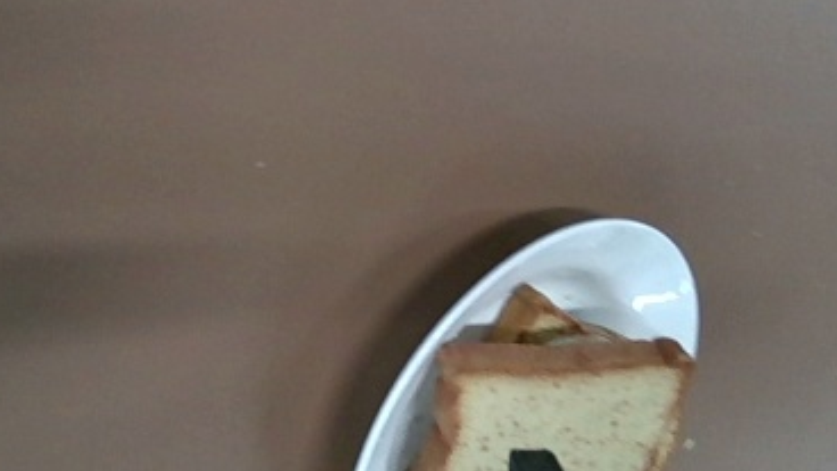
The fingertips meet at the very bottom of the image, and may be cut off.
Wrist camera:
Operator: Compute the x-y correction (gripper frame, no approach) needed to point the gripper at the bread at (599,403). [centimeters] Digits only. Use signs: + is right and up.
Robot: (13.5, -7.0)
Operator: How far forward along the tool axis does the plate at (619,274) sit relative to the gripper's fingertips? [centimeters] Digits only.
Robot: 26.1
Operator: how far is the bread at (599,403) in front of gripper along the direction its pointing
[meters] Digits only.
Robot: 0.204
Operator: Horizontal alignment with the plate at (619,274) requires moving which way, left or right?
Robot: right
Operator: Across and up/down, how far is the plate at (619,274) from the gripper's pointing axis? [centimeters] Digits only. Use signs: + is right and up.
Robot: (16.2, -2.8)
